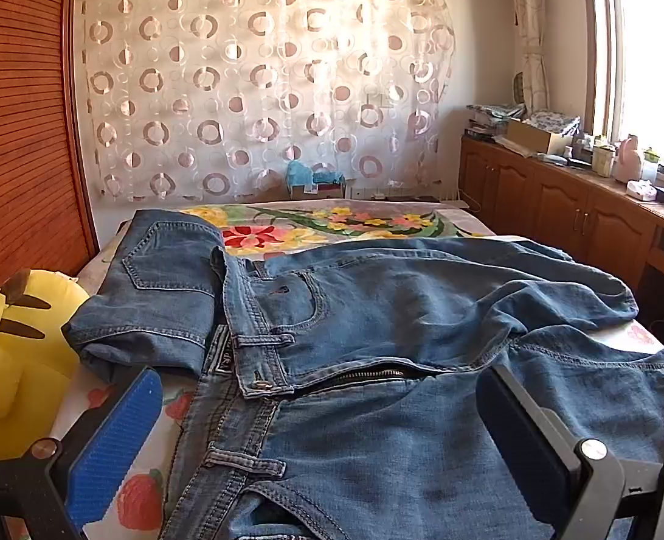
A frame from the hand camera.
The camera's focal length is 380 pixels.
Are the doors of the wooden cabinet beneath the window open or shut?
The cabinet doors are shut.
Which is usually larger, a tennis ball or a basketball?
A basketball is larger than a tennis ball.
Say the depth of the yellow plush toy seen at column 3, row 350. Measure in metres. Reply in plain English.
About 0.39 m from the camera.
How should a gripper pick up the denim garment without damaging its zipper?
Grip the fabric, away from the zipper
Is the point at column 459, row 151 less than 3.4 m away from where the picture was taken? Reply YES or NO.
YES.
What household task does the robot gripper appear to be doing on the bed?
Folding clothes
